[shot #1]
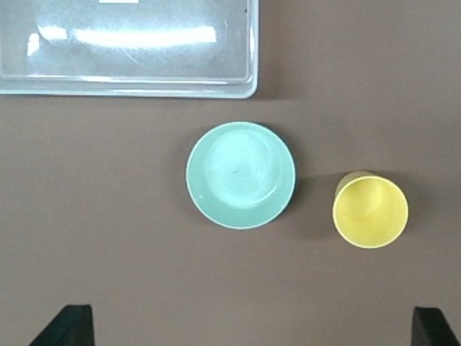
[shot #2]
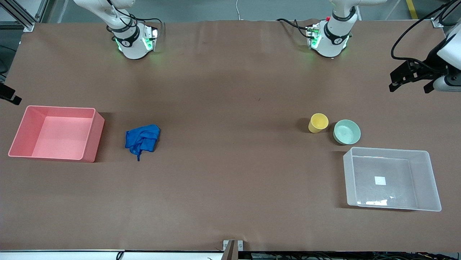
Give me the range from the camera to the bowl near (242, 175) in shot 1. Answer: 63.9 centimeters
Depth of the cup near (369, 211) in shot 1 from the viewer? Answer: 60.5 centimeters
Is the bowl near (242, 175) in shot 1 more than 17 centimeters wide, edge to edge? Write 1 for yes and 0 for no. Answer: 0
